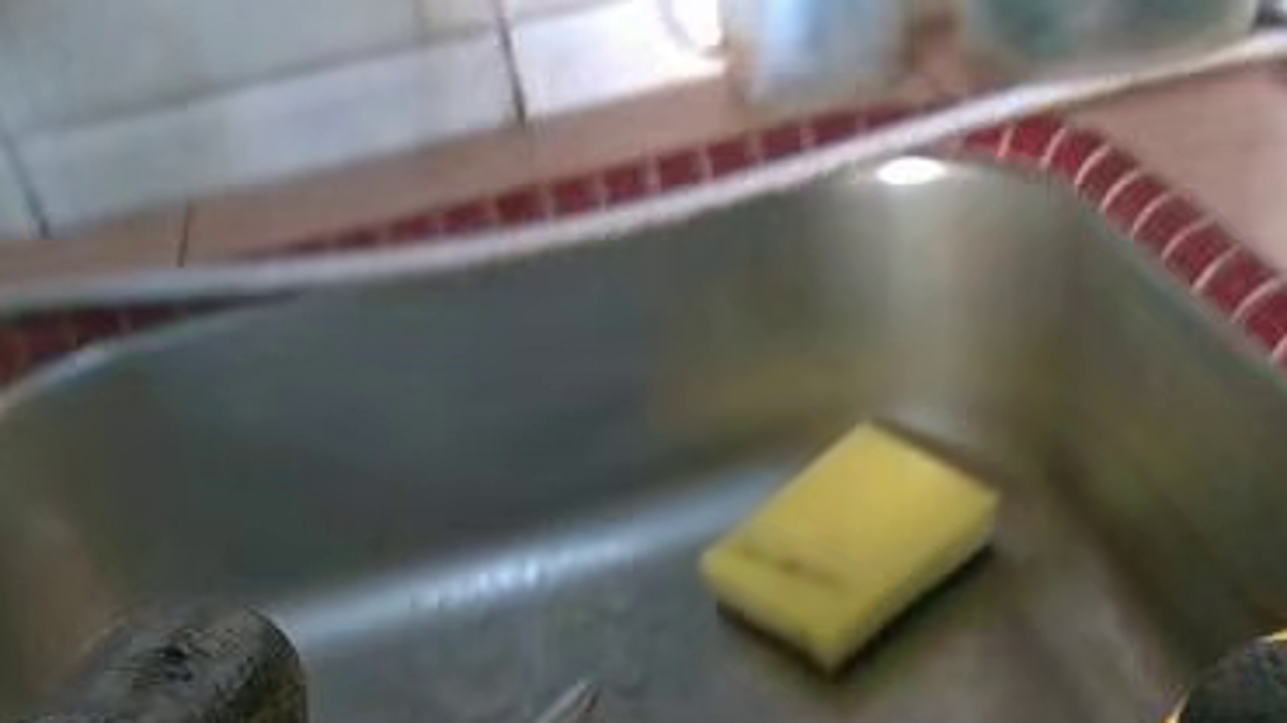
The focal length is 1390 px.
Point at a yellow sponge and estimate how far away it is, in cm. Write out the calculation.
Position in the image: (867, 530)
Endpoints: (753, 625), (945, 464)
Span in pixels = √((945 - 753)² + (625 - 464)²) = 251 px
Physical span ≈ 9.9 cm
Depth = focal length × physical span / span in pixels = 1390 × 9.9 / 251 = 54.8 cm
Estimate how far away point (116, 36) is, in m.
0.512
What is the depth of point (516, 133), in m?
0.549
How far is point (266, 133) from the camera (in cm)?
54.3
